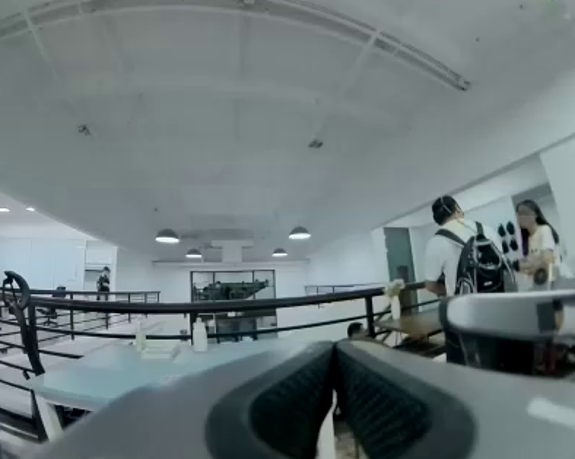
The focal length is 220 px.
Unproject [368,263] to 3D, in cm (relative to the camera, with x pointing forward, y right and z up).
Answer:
(500.2, 193.5, -81.7)

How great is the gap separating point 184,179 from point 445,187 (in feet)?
17.46

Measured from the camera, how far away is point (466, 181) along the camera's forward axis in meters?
2.27

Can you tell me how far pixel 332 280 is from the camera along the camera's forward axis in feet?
19.97

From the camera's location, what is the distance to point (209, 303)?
1524mm

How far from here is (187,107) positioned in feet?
9.83

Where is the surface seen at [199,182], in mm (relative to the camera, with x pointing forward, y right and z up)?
(5295, -2170, 1132)

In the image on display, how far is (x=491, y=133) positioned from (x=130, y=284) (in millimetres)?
8793

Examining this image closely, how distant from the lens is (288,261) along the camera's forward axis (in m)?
6.94

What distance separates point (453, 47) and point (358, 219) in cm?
363.0

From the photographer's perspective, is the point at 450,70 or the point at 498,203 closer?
the point at 450,70

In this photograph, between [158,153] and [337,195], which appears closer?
[158,153]

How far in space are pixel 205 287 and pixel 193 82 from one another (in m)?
5.43

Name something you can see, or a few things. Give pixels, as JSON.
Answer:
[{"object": "table", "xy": [134, 366]}]

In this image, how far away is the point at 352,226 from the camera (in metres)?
4.92

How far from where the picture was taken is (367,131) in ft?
11.68

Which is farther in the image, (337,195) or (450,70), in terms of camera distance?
(337,195)

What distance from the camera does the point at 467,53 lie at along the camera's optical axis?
1.55 meters
